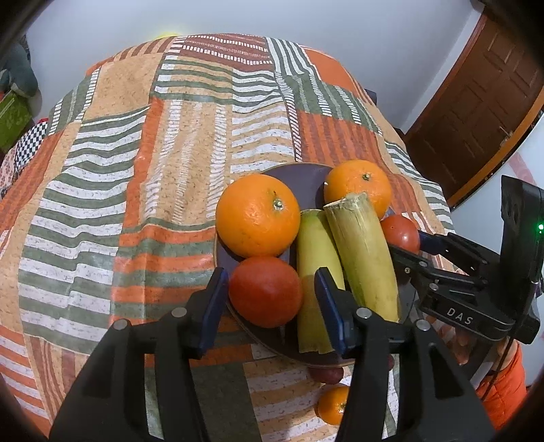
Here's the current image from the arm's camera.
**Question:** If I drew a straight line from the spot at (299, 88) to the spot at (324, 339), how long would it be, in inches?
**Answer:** approx. 13.5 inches

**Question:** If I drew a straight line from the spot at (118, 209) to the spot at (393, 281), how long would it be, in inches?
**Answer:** approx. 9.6 inches

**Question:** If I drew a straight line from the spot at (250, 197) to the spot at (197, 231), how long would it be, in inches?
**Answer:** approx. 2.4 inches

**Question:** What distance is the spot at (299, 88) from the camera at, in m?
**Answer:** approx. 0.294 meters

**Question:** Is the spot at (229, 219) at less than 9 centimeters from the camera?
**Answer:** nope

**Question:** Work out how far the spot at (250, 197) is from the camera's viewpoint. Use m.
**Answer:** approx. 0.134 meters

